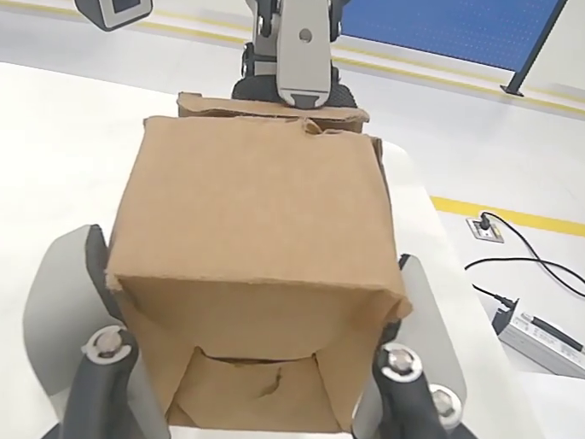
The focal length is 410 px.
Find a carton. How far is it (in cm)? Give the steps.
Pixel: (250, 213)
Endpoints: (106, 269), (401, 277)
Size in pixels = √((401 - 106)² + (277 - 269)²) = 295 px
Real size ≈ 6.8 cm
Depth = focal length · real size / size in pixels = 410 · 6.8 / 295 = 9.5 cm
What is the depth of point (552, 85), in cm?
286.0
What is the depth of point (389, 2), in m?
2.58
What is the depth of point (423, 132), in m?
2.19
